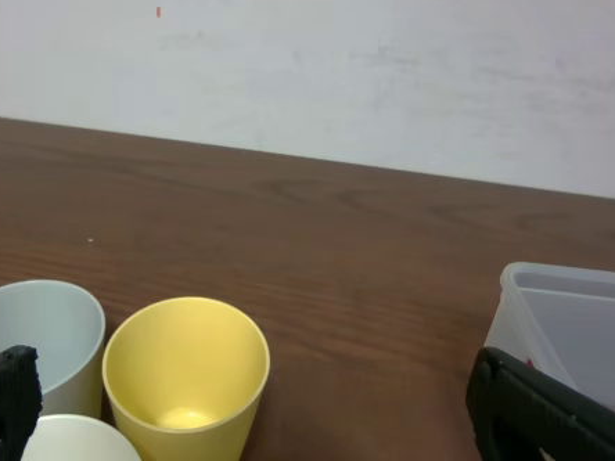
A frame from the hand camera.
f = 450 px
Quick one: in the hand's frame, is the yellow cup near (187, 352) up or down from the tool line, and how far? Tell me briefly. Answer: Move the gripper 110 mm down.
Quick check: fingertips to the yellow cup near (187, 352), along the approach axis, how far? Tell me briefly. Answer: Roughly 125 mm.
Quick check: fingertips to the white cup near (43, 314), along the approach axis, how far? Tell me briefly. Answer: Roughly 128 mm.
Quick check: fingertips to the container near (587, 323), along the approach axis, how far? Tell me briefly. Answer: Roughly 148 mm.
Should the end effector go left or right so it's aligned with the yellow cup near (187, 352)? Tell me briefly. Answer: Left, judging by the image.
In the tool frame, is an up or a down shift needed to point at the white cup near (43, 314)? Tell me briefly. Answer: You'd move down.
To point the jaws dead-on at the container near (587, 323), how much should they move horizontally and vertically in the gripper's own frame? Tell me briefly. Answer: Go 211 mm to the right and 108 mm down.
